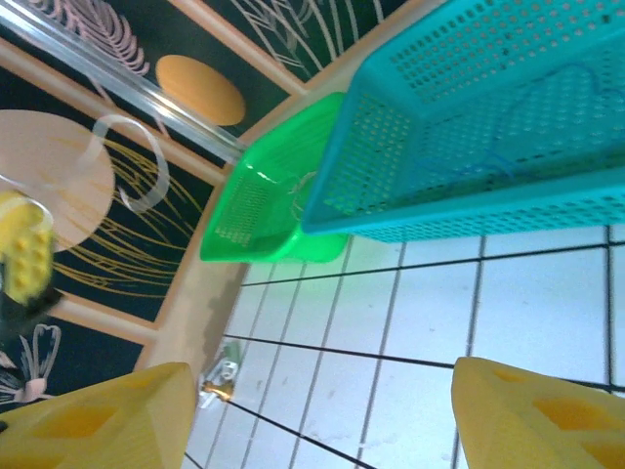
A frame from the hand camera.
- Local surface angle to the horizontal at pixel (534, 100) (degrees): 2
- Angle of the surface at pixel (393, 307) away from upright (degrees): 90
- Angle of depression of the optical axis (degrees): 28
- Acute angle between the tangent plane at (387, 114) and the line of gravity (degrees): 11
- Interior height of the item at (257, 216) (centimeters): 9
